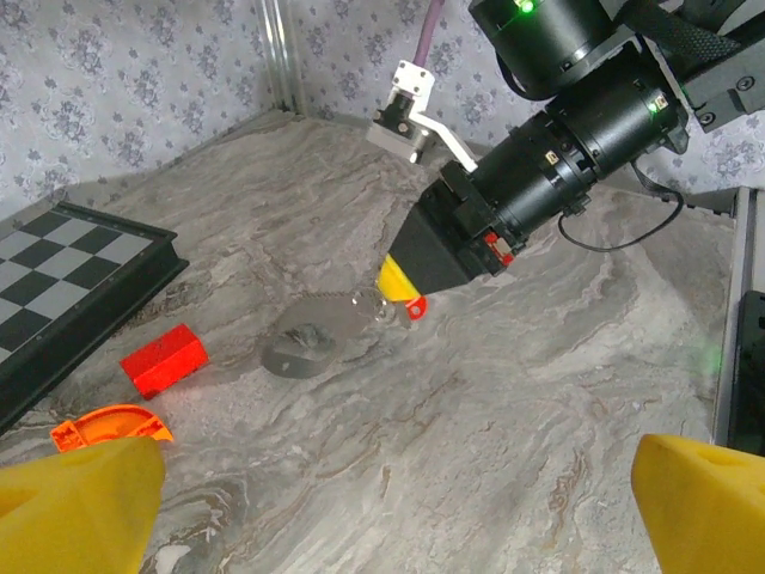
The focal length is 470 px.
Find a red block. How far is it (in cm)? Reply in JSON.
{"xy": [171, 358], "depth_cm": 38.8}
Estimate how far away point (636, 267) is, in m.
0.486
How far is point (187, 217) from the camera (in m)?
0.588
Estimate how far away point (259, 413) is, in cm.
37.9
